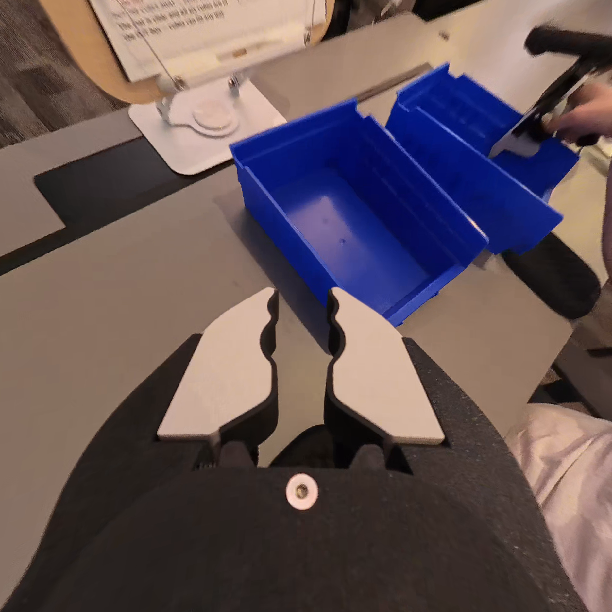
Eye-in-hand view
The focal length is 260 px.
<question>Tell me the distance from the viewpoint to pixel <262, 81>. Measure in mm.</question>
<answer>The range from the camera to pixel <262, 81> is 508 millimeters.</answer>
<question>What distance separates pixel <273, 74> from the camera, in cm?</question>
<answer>The camera sees pixel <273, 74> at a depth of 52.1 centimeters.</answer>
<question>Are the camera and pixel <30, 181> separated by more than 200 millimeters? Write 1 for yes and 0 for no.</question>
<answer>1</answer>
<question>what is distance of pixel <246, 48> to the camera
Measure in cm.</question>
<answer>The estimated depth of pixel <246, 48> from the camera is 31.6 centimeters.</answer>
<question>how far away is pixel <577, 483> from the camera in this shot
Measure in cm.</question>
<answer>The distance between the lens and pixel <577, 483> is 35.1 centimeters.</answer>
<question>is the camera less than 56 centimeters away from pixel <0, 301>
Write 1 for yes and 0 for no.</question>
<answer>1</answer>
